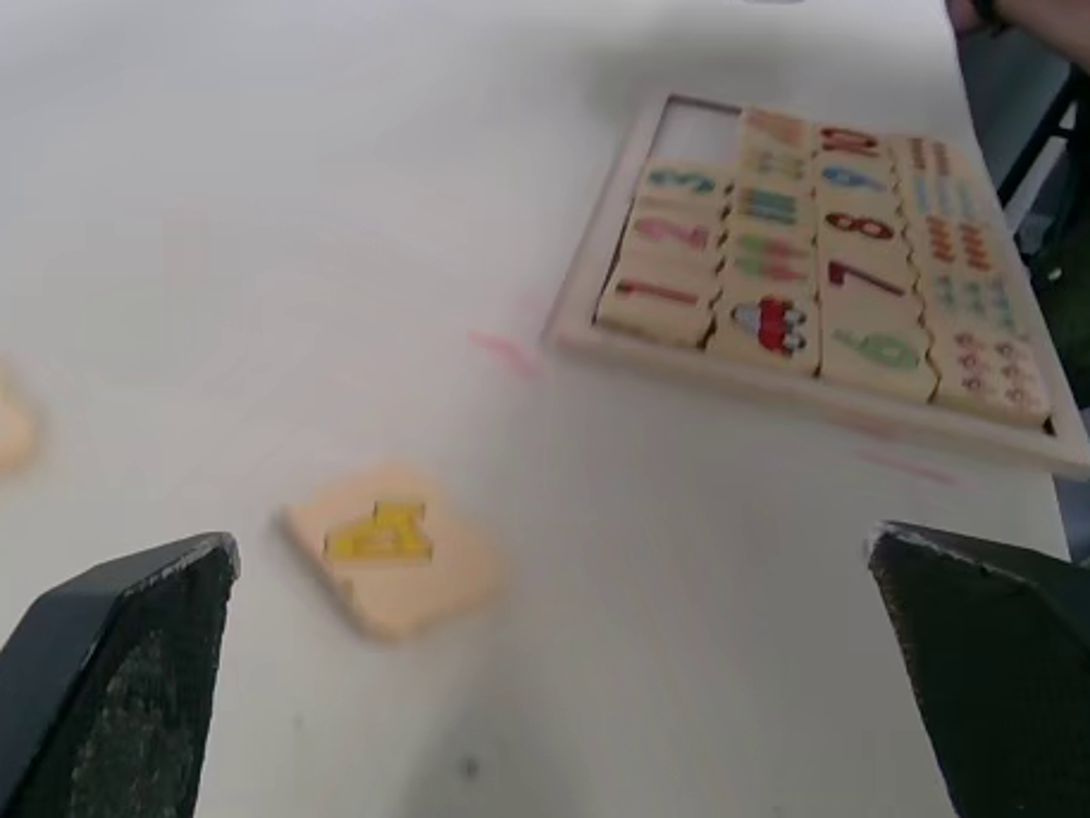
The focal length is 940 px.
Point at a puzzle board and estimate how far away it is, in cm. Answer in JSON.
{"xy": [831, 270], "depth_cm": 26.2}
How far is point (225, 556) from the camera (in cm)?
9.9
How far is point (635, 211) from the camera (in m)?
0.280
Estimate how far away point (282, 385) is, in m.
0.208
